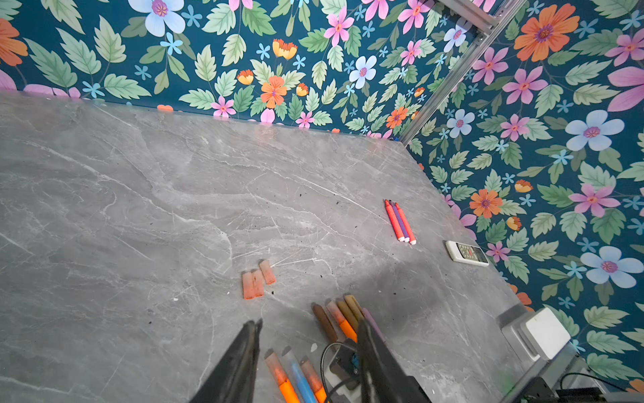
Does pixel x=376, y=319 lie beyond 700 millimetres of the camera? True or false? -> False
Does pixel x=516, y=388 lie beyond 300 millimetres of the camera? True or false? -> True
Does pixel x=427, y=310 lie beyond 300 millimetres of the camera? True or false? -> True
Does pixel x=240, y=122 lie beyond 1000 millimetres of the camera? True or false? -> False
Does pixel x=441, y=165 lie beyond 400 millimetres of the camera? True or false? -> True
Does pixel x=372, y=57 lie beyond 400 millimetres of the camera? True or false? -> True
